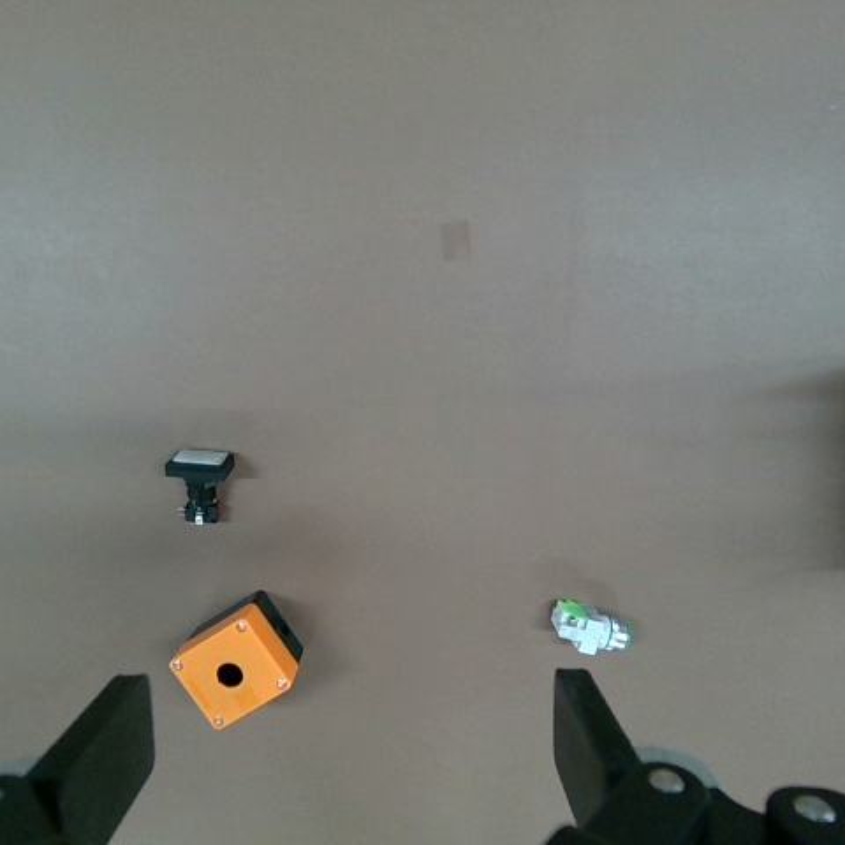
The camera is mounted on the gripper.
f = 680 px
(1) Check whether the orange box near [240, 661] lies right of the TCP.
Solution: No.
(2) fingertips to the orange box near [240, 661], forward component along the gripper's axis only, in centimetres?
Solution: Estimated 37.4 cm.
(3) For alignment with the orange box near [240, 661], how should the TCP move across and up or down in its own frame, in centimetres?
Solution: It's 12.0 cm to the left and 15.8 cm down.
